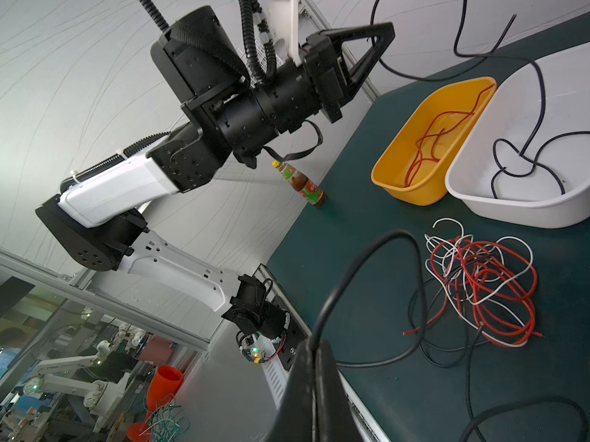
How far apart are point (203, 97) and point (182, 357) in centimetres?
94.9

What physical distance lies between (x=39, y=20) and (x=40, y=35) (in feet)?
0.10

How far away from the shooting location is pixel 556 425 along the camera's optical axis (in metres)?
0.20

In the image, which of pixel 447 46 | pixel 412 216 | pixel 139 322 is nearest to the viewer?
pixel 412 216

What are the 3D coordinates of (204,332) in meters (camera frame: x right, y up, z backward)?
(-0.294, -0.341, -0.855)

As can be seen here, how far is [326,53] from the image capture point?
0.22m

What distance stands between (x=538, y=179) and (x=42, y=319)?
121.1 centimetres

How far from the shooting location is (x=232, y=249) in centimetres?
84.7

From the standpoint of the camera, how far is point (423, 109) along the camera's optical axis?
0.52 meters

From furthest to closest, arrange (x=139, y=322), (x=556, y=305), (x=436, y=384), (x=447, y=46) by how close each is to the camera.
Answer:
(x=139, y=322)
(x=447, y=46)
(x=436, y=384)
(x=556, y=305)

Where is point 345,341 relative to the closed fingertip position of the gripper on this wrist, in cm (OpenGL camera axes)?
(8.1, -14.5, -33.0)

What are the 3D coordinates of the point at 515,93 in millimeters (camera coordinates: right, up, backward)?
(352, 191, -362)

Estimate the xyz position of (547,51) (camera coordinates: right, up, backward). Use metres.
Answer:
(0.468, 0.297, -0.414)

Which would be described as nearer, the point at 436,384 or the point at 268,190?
the point at 436,384

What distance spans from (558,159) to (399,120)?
44.0 centimetres

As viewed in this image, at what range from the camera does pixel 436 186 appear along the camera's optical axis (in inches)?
15.65

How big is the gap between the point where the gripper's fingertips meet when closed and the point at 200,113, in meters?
0.26

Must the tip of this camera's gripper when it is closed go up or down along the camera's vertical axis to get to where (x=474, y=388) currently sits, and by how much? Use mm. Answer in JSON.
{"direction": "down", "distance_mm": 121}

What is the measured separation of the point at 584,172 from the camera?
27.1cm

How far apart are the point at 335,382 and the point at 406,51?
2.885 feet

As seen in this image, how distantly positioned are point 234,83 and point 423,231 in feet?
1.19

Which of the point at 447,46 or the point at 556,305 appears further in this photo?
the point at 447,46

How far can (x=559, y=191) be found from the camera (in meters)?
0.28

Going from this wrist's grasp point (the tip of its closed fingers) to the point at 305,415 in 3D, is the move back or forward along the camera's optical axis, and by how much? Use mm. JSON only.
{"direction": "back", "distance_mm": 33}

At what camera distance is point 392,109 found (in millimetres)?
761

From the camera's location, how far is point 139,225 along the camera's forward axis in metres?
0.44

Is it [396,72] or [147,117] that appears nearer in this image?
[147,117]
